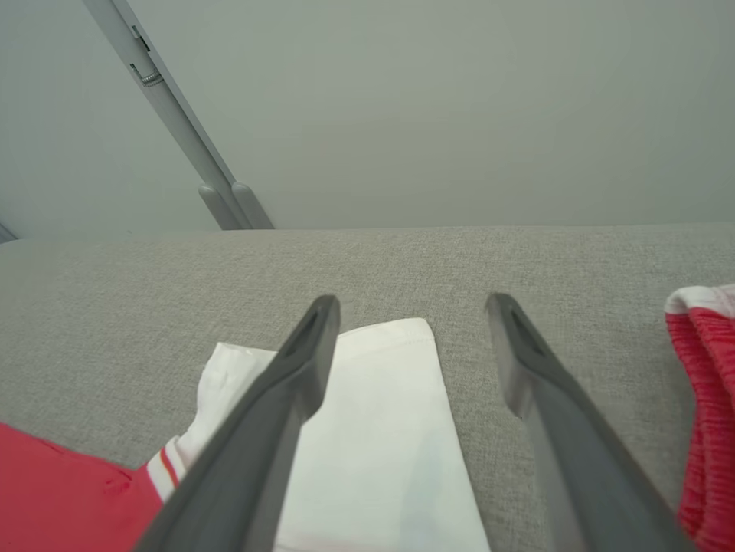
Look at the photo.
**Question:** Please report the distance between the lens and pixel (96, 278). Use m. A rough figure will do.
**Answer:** 0.33

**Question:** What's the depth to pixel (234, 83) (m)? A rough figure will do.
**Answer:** 0.53

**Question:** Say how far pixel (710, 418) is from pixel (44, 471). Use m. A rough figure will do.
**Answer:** 0.28

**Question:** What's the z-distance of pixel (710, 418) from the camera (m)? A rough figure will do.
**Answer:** 0.11

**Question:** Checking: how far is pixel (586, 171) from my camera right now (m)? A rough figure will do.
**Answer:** 0.42

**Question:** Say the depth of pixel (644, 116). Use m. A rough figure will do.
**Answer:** 0.36

